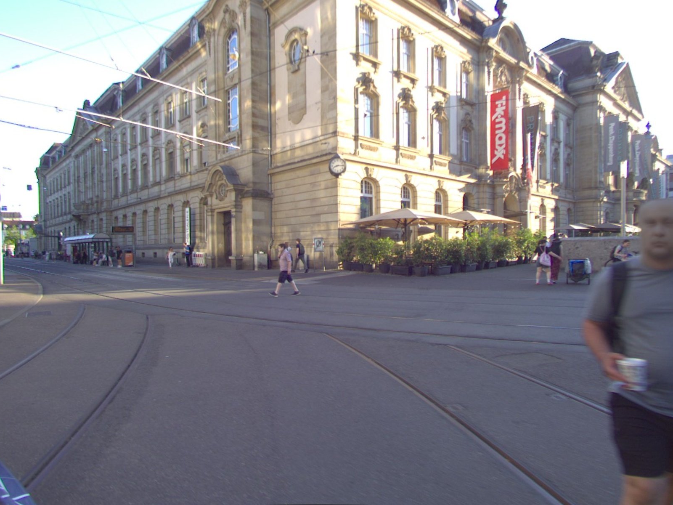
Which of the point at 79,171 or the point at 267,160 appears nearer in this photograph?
the point at 267,160

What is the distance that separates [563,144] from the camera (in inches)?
1856

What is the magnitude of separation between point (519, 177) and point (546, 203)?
29.9 feet

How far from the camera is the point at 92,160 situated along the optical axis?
181ft

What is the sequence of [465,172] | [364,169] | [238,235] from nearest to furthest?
[364,169], [238,235], [465,172]

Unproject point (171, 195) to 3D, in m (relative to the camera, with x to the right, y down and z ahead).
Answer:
(-14.82, -5.02, 37.13)

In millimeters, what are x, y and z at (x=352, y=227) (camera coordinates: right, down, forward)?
(883, -1360, 23912)

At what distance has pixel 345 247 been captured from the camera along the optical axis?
2226 cm

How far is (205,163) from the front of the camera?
31973 millimetres

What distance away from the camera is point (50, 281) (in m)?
19.7

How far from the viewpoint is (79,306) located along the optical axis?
1112cm

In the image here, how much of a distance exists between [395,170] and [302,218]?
6.64 meters

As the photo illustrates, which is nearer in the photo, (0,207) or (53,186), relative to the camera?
(0,207)

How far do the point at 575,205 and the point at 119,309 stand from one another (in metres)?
51.2

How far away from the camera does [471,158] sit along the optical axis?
33.3 meters

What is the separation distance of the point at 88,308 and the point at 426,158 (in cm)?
2369

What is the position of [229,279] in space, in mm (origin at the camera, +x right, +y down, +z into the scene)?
(-4896, 1210, 18954)

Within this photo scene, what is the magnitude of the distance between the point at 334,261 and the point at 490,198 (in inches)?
683

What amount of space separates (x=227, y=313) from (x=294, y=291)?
4117 mm

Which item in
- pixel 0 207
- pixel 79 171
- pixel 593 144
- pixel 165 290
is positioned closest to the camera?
pixel 165 290

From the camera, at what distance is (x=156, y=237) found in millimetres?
40957

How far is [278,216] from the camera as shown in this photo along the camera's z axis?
27.1m

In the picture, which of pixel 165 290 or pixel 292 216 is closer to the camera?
pixel 165 290
